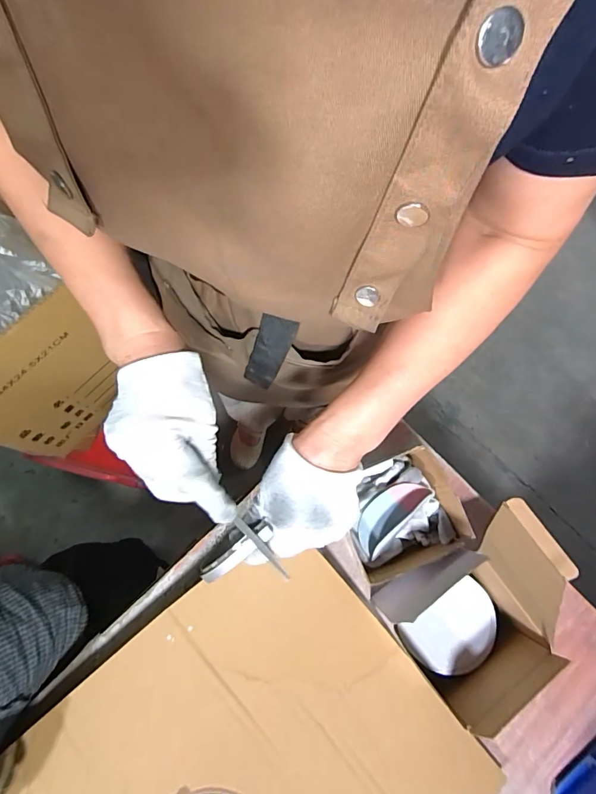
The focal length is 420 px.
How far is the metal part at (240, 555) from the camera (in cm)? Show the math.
Opposite edges: (203, 580), (266, 522)
Real size: about 7.2 cm
Size in pixels = sqrt((266 - 203)^2 + (580 - 522)^2) = 86 px
Distance = focal length * real size / size in pixels = 420 * 7.2 / 86 = 35.2 cm
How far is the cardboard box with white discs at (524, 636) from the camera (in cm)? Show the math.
Opposite edges: (542, 525), (478, 737)
Real size: about 27.6 cm
Size in pixels = sqrt((542 - 478)^2 + (737 - 525)^2) = 221 px
Distance = focal length * real size / size in pixels = 420 * 27.6 / 221 = 52.5 cm
